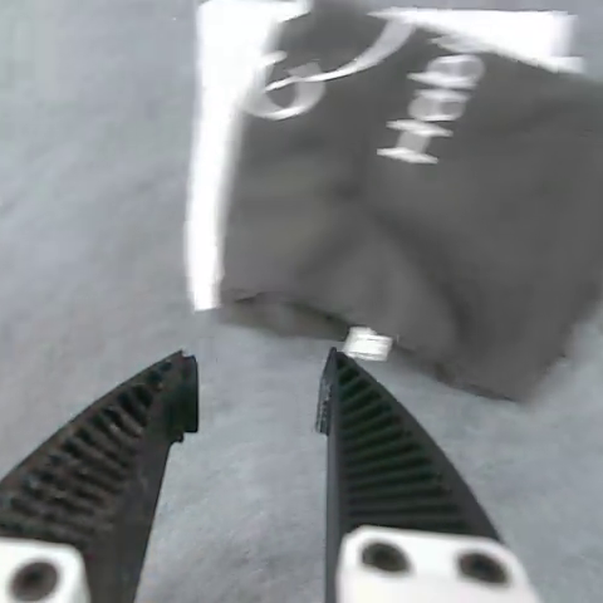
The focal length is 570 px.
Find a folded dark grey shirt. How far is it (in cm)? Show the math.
Position in the image: (425, 215)
Edge pixels: (384, 335), (470, 41)
Span in pixels = sqrt((470 - 384)^2 + (335 - 41)^2) = 306 px
Actual span ≈ 13.6 cm
Distance from the camera = focal length * actual span / span in pixels = 570 * 13.6 / 306 = 25.3 cm
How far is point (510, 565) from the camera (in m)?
0.074
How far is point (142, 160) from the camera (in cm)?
27.8
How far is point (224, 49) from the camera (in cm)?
26.8
